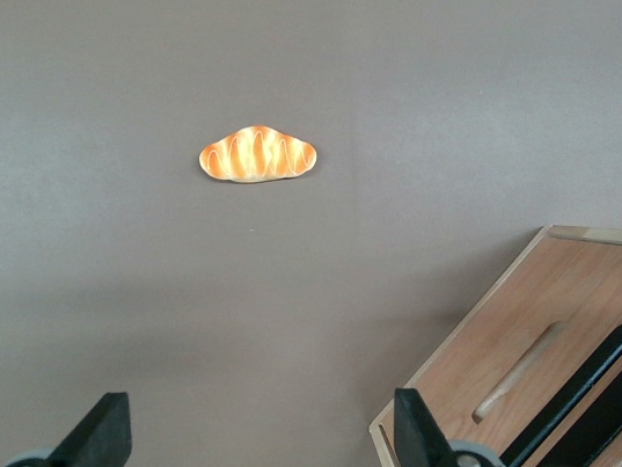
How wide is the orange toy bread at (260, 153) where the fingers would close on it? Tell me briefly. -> The orange toy bread at (260, 153): about 0.063 m.
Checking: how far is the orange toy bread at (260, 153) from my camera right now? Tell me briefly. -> I'd say 0.506 m.
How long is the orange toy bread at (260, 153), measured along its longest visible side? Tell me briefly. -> close to 0.130 m
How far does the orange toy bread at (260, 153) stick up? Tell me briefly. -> Its top is 0.033 m up.
